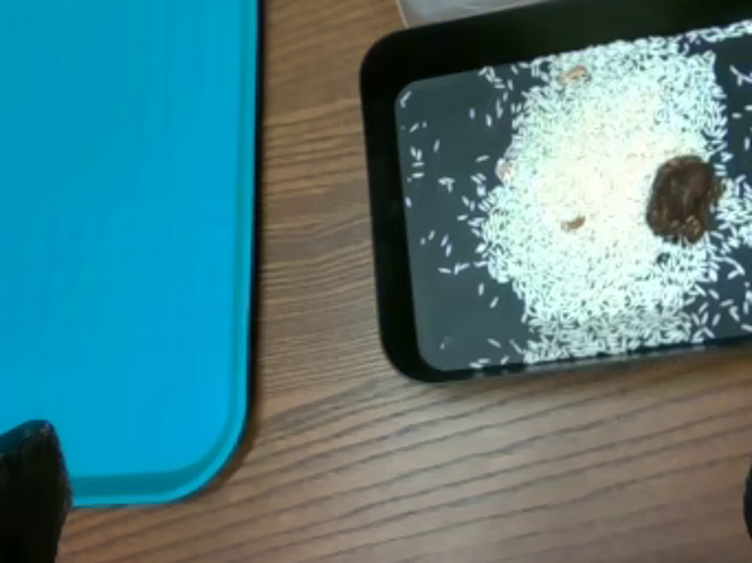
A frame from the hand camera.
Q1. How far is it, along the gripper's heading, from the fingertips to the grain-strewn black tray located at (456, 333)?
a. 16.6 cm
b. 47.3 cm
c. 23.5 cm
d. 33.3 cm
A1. c. 23.5 cm

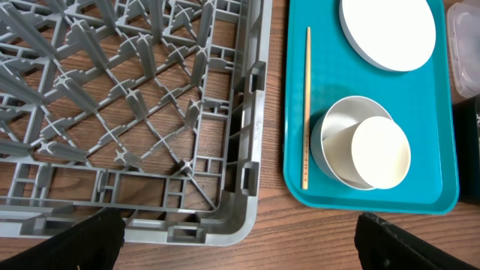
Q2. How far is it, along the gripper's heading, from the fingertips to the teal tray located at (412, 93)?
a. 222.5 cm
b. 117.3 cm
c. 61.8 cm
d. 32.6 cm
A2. d. 32.6 cm

